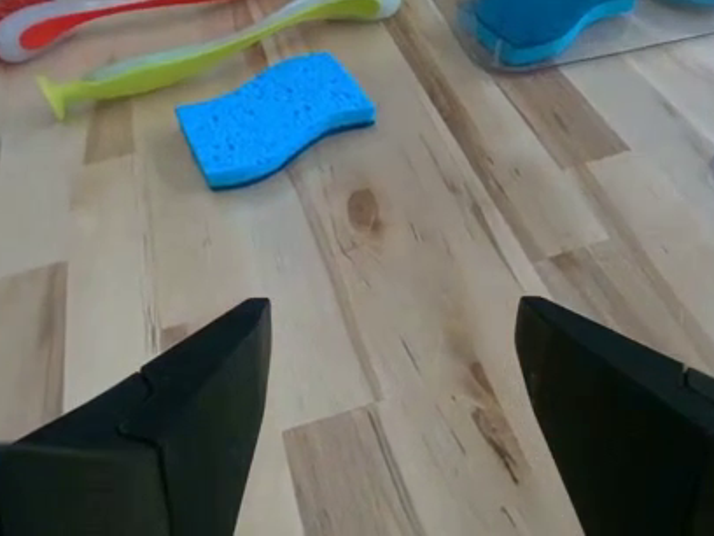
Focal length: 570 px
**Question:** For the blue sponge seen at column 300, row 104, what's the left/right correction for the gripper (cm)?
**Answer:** 3.9cm left

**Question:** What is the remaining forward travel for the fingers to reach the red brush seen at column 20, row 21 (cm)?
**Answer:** 31.7cm

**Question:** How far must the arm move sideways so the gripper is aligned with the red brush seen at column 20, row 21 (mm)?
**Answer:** 239mm left

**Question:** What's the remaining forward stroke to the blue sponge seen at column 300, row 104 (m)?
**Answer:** 0.241m

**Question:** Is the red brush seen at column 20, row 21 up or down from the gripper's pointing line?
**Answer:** up

